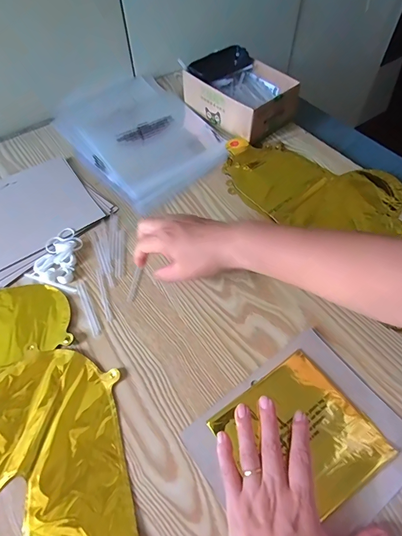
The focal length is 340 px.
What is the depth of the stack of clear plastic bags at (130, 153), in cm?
61.3
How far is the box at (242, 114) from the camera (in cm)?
61.8
